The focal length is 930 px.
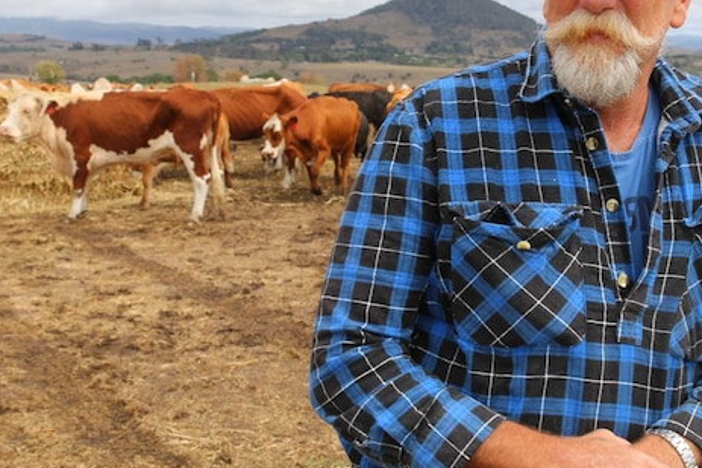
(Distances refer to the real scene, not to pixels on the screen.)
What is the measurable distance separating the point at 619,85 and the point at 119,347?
17.7 feet

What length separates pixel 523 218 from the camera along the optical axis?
176 cm

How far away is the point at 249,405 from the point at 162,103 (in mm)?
7013

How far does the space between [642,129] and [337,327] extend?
32.3 inches

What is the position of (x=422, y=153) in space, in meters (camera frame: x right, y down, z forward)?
(0.14, -0.16, 1.79)

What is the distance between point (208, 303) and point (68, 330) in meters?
1.27

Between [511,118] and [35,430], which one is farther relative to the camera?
[35,430]

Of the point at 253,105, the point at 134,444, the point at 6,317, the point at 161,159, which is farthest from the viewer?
the point at 253,105

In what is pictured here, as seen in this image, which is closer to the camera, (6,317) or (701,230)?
(701,230)

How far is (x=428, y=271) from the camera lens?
179cm

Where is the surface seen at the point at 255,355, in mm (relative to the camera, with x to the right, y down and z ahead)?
(-668, 845, 6507)

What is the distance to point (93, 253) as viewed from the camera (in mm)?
9883

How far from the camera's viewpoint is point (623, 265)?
1.83 metres

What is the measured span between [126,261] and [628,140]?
8121mm

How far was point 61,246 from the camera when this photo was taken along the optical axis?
404 inches

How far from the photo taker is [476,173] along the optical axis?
1784 mm

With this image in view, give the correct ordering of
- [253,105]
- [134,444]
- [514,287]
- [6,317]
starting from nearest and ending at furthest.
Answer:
1. [514,287]
2. [134,444]
3. [6,317]
4. [253,105]

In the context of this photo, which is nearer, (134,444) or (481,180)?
(481,180)

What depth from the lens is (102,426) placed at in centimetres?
523

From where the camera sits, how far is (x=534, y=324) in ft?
5.66

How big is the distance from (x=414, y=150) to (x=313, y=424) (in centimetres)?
374

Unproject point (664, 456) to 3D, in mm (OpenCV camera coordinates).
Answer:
(588, 417, 1758)

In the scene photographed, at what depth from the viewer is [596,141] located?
1855mm
